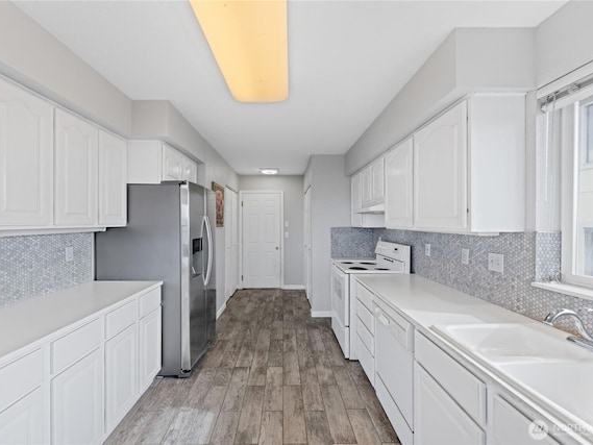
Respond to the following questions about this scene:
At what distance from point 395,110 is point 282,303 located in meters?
3.83

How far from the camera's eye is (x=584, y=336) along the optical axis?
1.33m

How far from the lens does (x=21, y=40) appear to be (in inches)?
61.6

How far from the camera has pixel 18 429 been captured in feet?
4.28

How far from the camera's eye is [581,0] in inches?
56.4

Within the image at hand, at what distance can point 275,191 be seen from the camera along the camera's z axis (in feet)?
22.0

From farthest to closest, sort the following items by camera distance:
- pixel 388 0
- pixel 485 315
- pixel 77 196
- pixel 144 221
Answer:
pixel 144 221 → pixel 77 196 → pixel 485 315 → pixel 388 0

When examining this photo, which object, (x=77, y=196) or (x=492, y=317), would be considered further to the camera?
(x=77, y=196)

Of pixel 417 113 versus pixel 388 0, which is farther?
pixel 417 113

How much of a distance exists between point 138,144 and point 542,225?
2.98 meters

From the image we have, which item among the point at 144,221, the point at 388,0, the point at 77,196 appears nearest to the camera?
the point at 388,0

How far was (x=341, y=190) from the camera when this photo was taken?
4708 millimetres

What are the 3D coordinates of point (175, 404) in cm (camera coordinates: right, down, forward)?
(-91, 137, 241)

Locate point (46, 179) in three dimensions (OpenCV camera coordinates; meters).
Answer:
(-1.46, -0.25, 1.86)

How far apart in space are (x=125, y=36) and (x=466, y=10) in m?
1.76

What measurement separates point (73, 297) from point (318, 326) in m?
2.92

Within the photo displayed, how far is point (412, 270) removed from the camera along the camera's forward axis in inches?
128

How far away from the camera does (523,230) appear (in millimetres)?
1741

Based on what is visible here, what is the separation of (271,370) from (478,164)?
2426 mm

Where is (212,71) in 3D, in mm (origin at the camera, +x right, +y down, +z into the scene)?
(-560, -1002, 2135)

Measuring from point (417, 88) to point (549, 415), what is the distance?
1.90 m

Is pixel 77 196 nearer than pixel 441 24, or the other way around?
pixel 441 24

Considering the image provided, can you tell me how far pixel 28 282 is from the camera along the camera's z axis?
6.78 ft
